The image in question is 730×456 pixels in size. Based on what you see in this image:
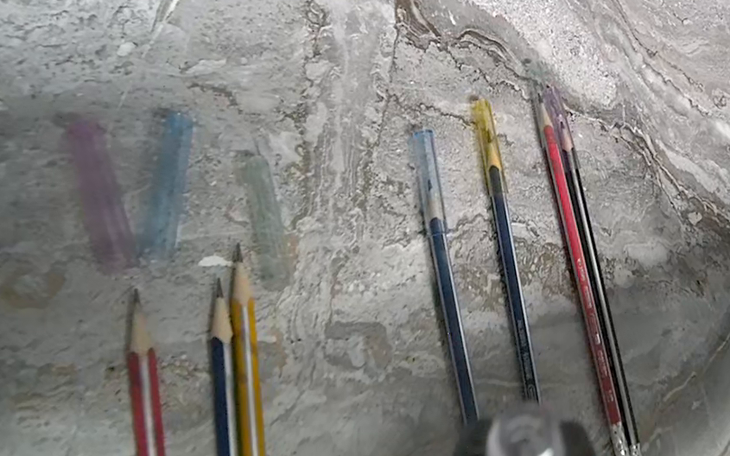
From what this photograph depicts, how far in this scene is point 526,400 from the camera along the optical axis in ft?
0.891

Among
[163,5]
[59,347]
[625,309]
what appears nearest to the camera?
[59,347]

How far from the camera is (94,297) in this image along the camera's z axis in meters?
0.212

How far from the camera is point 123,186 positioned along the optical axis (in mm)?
219

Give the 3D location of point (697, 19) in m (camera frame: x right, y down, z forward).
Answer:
(0.265, -0.156, 0.402)

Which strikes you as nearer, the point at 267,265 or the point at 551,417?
the point at 267,265

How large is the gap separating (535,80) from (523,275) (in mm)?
104

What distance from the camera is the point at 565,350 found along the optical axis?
288 millimetres

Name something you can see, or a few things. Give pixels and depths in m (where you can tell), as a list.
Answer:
- blue cover (426, 170): 0.266 m
- yellow cover (485, 130): 0.286 m
- clear protective cover (525, 452)

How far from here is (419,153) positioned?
26.8 centimetres

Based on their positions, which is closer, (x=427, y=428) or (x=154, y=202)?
(x=154, y=202)

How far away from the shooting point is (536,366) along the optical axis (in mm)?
278

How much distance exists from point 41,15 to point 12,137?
0.039 m

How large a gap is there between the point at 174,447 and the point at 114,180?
0.264 feet

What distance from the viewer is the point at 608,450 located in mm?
289

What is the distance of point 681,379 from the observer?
321mm

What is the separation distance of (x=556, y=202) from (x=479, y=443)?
9.10 inches

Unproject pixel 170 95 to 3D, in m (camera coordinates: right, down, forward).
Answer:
(-0.065, -0.046, 0.230)
